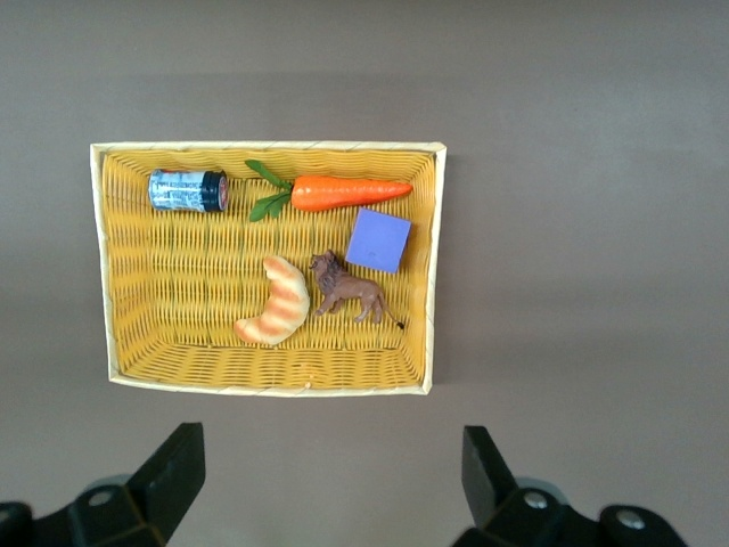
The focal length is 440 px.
**Looking at the purple block, how wide is it? Give it in centimeters. Digits only.**
6.0

**how wide would u say the yellow basket is
Give it in centimeters. Digits only.**
37.5

**How far is the carrot at pixel (x=312, y=193) to the purple block at pixel (x=378, y=239)? Give it in centimeters. Digits only.**
9.6

